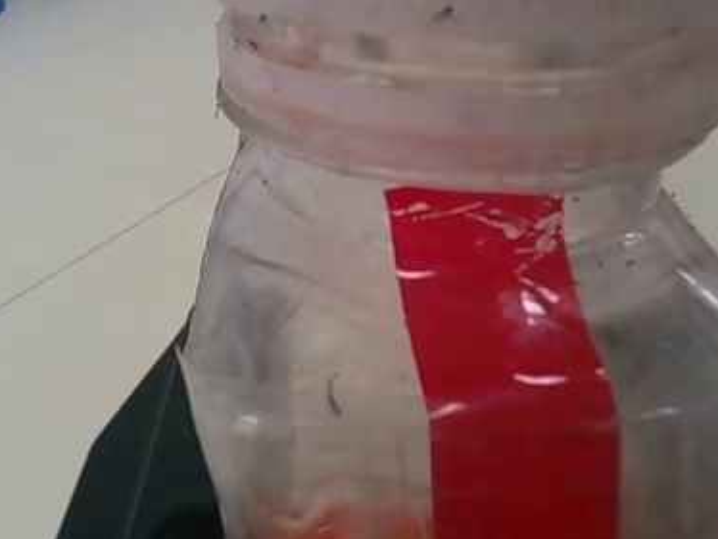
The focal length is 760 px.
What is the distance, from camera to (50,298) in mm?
262

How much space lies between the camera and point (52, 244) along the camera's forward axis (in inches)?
11.30

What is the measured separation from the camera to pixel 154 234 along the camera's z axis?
0.30 metres

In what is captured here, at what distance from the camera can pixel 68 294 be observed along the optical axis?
0.867ft

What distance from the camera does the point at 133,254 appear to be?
28.5 centimetres

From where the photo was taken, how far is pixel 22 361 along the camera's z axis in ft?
0.78

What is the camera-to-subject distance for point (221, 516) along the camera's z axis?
0.06 metres

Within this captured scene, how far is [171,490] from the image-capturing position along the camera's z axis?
0.06 metres
